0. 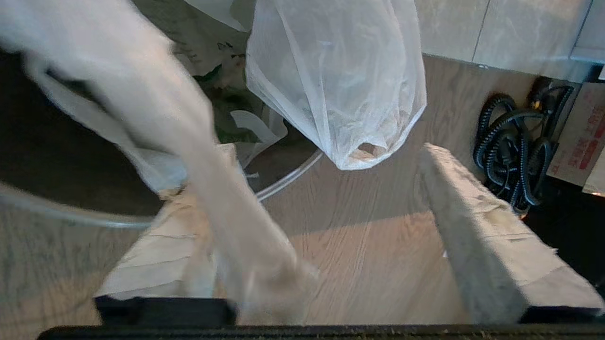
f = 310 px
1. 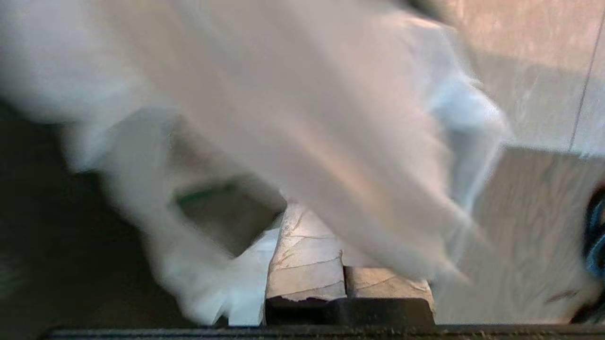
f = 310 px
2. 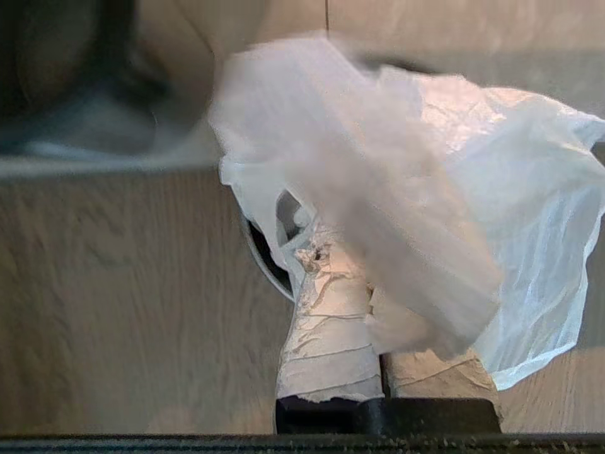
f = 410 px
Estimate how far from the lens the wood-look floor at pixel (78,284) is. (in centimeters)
about 57.6 centimeters
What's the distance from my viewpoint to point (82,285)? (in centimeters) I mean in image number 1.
about 37.7 centimeters
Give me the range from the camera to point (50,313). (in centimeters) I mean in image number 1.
about 37.1 centimeters
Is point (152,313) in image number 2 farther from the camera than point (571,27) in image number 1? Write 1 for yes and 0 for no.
1
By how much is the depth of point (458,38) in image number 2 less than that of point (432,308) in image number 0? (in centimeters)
33.9 centimeters
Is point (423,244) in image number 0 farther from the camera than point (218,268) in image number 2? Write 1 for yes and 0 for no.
1
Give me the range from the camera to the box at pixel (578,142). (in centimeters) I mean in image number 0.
about 75.4 centimeters
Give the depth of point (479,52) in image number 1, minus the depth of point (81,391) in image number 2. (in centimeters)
-18.0 centimeters
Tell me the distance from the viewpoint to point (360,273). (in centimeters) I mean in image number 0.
about 68.8 centimeters
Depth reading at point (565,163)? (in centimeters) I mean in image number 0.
about 77.2 centimeters
